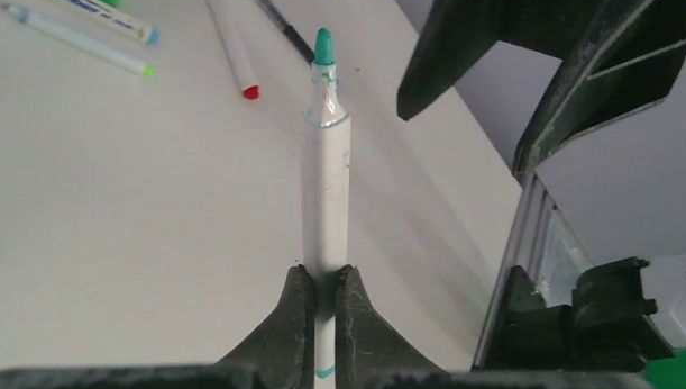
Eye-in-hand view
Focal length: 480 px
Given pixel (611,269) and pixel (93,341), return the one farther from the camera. Pixel (611,269)
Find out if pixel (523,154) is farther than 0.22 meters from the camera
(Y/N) N
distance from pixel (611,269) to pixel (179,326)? 0.383 meters
